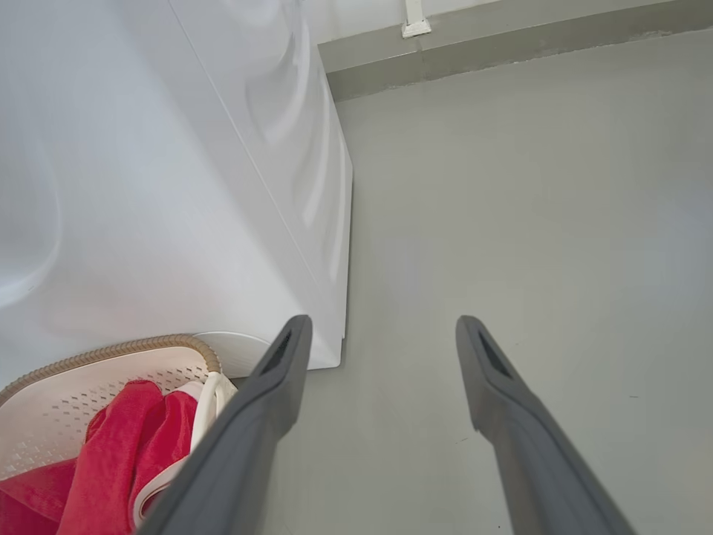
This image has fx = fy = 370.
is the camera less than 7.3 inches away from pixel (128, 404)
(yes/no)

No.

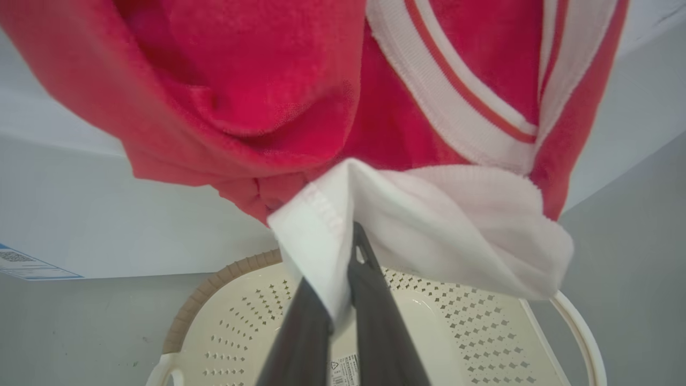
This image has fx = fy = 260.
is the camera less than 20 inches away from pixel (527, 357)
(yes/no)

Yes.

